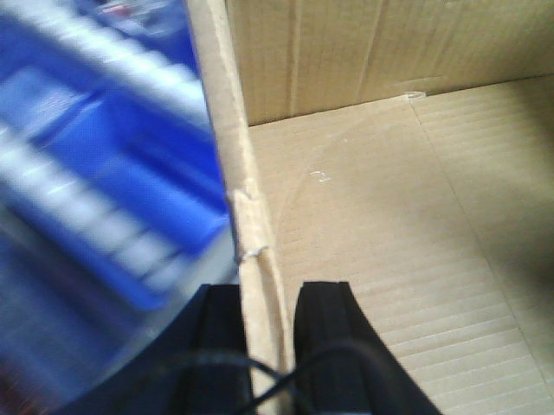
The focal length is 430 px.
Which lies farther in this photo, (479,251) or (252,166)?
(479,251)

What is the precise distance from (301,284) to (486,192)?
15.9cm

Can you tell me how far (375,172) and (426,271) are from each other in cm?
8.1

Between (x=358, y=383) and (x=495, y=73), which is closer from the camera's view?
(x=358, y=383)

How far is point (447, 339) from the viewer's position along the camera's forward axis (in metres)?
0.272

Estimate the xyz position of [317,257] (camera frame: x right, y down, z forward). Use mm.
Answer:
(35, 48, 296)

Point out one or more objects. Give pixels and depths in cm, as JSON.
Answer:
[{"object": "carton", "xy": [364, 216], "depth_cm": 30.9}]

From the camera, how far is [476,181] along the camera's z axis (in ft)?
1.049

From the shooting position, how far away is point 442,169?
32.5cm

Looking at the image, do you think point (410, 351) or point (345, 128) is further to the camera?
point (345, 128)

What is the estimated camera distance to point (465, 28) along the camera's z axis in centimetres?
30.0

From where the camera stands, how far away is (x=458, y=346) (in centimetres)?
27.0

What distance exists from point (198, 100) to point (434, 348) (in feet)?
0.809

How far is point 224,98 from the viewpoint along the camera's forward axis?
12.2 cm

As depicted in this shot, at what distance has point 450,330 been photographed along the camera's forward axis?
0.900 ft

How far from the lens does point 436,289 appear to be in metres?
0.285

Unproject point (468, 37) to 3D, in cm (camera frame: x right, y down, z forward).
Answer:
(14.5, -10.8, 31.0)

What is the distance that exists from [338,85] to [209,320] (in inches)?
10.49
